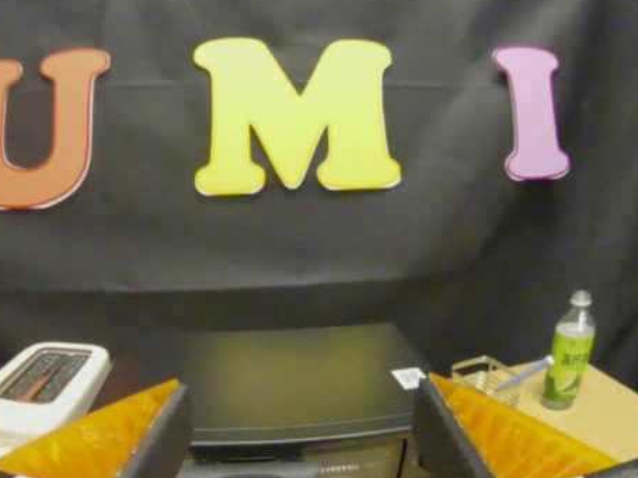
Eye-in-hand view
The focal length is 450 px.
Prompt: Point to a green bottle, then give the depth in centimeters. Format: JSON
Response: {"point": [569, 352], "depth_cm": 53.1}

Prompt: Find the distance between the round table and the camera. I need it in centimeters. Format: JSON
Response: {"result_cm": null}

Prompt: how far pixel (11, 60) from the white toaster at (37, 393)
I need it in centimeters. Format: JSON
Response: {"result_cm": 62.9}

